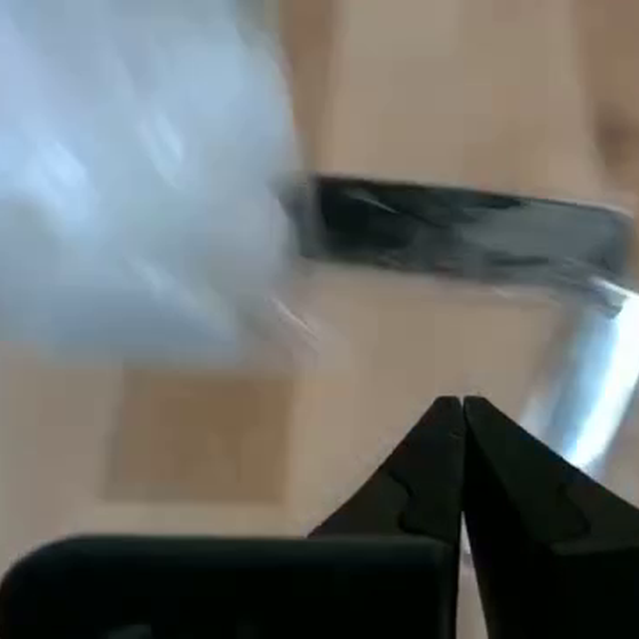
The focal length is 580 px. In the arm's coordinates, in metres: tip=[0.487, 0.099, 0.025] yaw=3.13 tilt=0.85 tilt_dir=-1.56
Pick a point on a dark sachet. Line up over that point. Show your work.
Dark sachet: pixel (458, 224)
Going straight down, the gripper lands at: (455, 466)
Error right in the image ~ 0.003 m
Error up in the image ~ 0.071 m
Image right, in the arm's axes = (cos(yaw), sin(yaw)) = (cos(3.13), sin(3.13)) = (-1.000, 0.012)
Image up, in the arm's axes = (-sin(yaw), cos(yaw)) = (-0.012, -1.000)
Move = error right * image right + error up * image up = 0.003 * (-1.000, 0.012) + 0.071 * (-0.012, -1.000) = (-0.004, -0.071) m
Goal = tip + move = (0.487, 0.099) + (-0.004, -0.071) = (0.483, 0.028) m
Length of the move = sqrt((-0.004)**2 + (-0.071)**2) = 0.071 m
Already lined up (within 0.02 m)? 0.071 >= 0.02, so no
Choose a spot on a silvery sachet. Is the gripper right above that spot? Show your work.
Silvery sachet: pixel (593, 384)
Going straight down, the gripper lands at: (455, 466)
Error right in the image ~ 0.037 m
Error up in the image ~ 0.021 m
Image right, in the arm's axes = (cos(yaw), sin(yaw)) = (cos(3.13), sin(3.13)) = (-1.000, 0.012)
Image up, in the arm's axes = (-sin(yaw), cos(yaw)) = (-0.012, -1.000)
Move = error right * image right + error up * image up = 0.037 * (-1.000, 0.012) + 0.021 * (-0.012, -1.000) = (-0.037, -0.021) m
Goal = tip + move = (0.487, 0.099) + (-0.037, -0.021) = (0.450, 0.078) m
Length of the move = sqrt((-0.037)**2 + (-0.021)**2) = 0.043 m
Lined up (within 0.02 m)? 0.043 >= 0.02, so no
